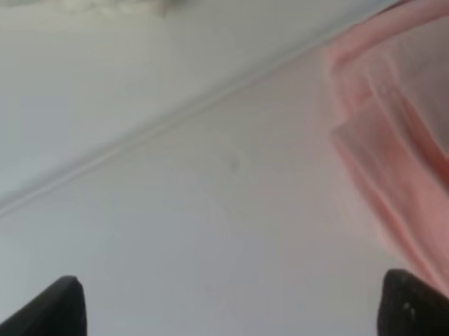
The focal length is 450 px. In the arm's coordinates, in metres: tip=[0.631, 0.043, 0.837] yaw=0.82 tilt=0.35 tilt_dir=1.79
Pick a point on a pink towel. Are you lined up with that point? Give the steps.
Pink towel: pixel (388, 65)
Spot straight below the gripper: (178, 216)
Gap right in the image ≈ 0.100 m
Gap up in the image ≈ 0.073 m
Image right, in the arm's axes = (cos(yaw), sin(yaw)) = (cos(0.82), sin(0.82)) = (0.682, 0.731)
Image up, in the arm's axes = (-sin(yaw), cos(yaw)) = (-0.731, 0.682)
Move = gap right × image right + gap up × image up = 0.100 × (0.682, 0.731) + 0.073 × (-0.731, 0.682) = (0.015, 0.123) m
Target = tip + move = (0.631, 0.043) + (0.015, 0.123) = (0.646, 0.166) m
Length of the move = √(0.015² + 0.123²) = 0.124 m
Lined up (within 0.02 m)? 0.124 ≥ 0.02, so no
